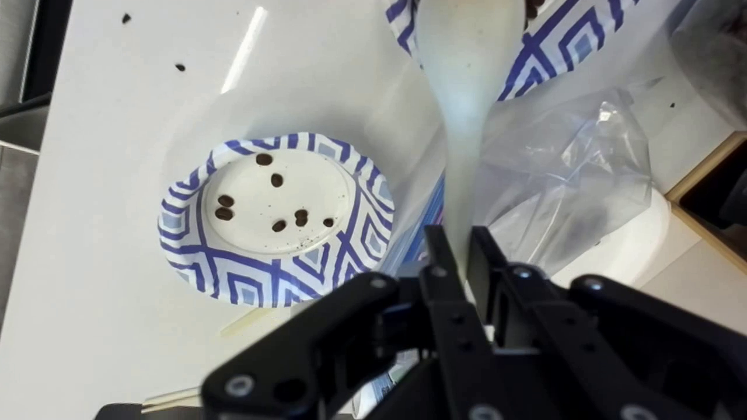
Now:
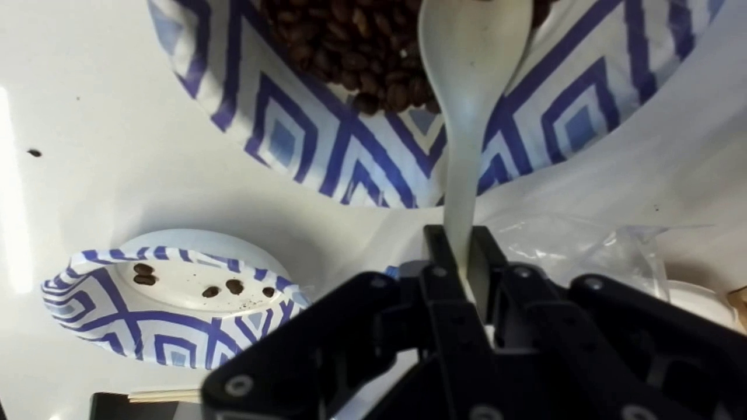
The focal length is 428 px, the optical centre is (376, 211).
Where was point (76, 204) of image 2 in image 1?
[192, 124]
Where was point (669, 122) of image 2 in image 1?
[621, 37]
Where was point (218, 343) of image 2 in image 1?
[281, 280]
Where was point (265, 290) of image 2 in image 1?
[325, 221]
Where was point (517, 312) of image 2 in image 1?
on the gripper
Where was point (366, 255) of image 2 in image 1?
[416, 172]
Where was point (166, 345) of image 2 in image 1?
[236, 283]
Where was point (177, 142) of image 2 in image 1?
[298, 55]
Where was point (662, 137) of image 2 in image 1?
[617, 50]
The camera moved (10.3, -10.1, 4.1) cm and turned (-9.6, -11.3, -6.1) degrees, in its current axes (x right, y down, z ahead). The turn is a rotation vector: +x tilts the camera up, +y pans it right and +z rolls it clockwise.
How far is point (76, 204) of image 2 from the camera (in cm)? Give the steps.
Same point in image 1: (192, 124)
Lens distortion: small
Corrected for the turn = (192, 124) rotated by (9.6, 11.3, 6.1) degrees = (292, 39)
Parallax in x = 292 - 76 = 216 px
Pixels from centre = 292 - 376 = -84 px
Depth = (focal length * move right - pixels from centre * move ahead) / parallax = (428 * 10.3 - (-84) * 4.1) / 216 = (4408.4 - (-344.4)) / 216 = 4752.8 / 216 = 22.0 cm
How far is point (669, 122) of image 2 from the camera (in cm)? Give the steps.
Same point in image 1: (621, 37)
Lens distortion: small
Corrected for the turn = (621, 37) rotated by (9.6, 11.3, 6.1) degrees = (809, -52)
Parallax in y = -52 - 122 = -174 px
Pixels from centre = -52 - 211 = -263 px
Depth = (focal length * move down - pixels from centre * move ahead) / parallax = (428 * (-10.1) - (-263) * 4.1) / (-174) = (-4322.8 - (-1078.3)) / (-174) = -3244.5 / (-174) = 18.6 cm
